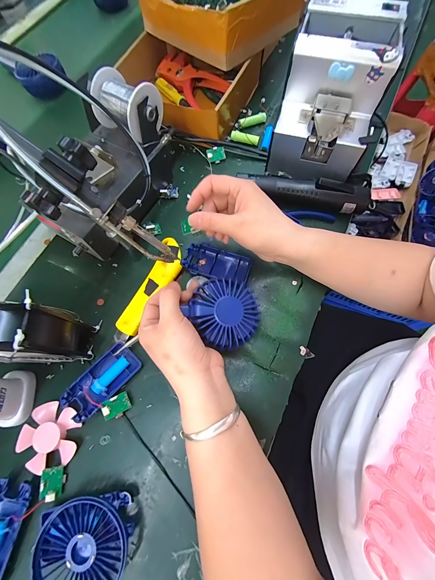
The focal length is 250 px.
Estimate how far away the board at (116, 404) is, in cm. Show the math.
Edges: (102, 414), (130, 399)
Real size ~ 3.7 cm
Size in the image = sqrt((130 - 102)**2 + (414 - 399)**2) = 32 px
Distance = focal length * real size / size in the image = 250 * 3.7 / 32 = 28.9 cm
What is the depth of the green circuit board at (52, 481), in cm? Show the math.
Edges: (54, 466), (50, 502)
Real size ~ 3.9 cm
Size in the image = sqrt((54 - 50)**2 + (502 - 466)**2) = 36 px
Distance = focal length * real size / size in the image = 250 * 3.9 / 36 = 27.1 cm
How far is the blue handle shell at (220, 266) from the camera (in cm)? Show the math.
Edges: (182, 258), (249, 273)
Real size ~ 9.8 cm
Size in the image = sqrt((249 - 182)**2 + (273 - 258)**2) = 69 px
Distance = focal length * real size / size in the image = 250 * 9.8 / 69 = 35.5 cm
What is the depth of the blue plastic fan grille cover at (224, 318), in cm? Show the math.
Edges: (202, 283), (246, 341)
Real size ~ 8.3 cm
Size in the image = sqrt((246 - 202)**2 + (341 - 283)**2) = 73 px
Distance = focal length * real size / size in the image = 250 * 8.3 / 73 = 28.4 cm
